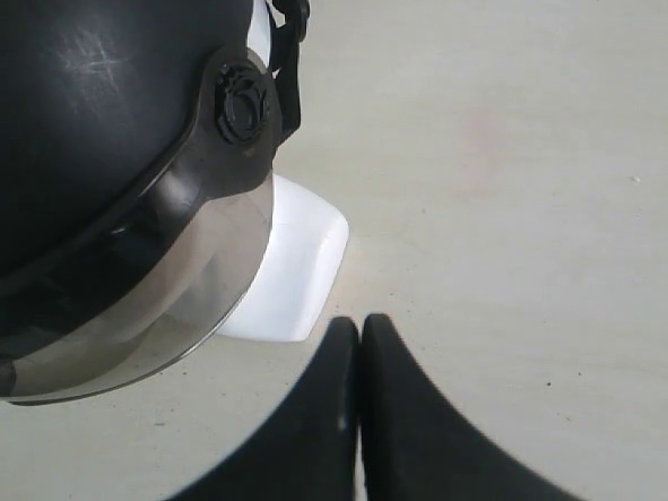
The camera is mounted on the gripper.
(1) Looking at the image, how far left or right of the fingertips is the helmet seen at column 149, row 88?
Solution: The horizontal offset in the image from the tool tip to the helmet seen at column 149, row 88 is 72 mm to the left.
(2) To center the gripper's aim on the helmet seen at column 149, row 88, which vertical direction in the camera picture?
Solution: In the gripper's camera frame, the direction toward the helmet seen at column 149, row 88 is up.
(3) Tell me the distance from the camera to the helmet seen at column 149, row 88.
Solution: The scene depth at the helmet seen at column 149, row 88 is 197 mm.
